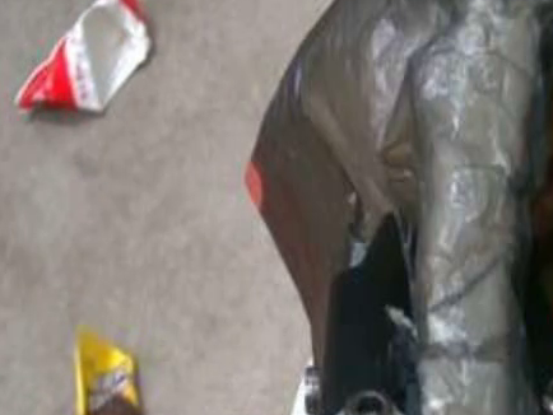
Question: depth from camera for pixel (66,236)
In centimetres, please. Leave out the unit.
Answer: 65.6

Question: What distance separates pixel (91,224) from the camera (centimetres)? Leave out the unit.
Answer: 65.6

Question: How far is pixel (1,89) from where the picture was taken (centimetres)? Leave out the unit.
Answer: 78.4

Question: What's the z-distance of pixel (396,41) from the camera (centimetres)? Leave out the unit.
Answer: 13.4

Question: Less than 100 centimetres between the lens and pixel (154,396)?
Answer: Yes

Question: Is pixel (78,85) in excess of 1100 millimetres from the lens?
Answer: No

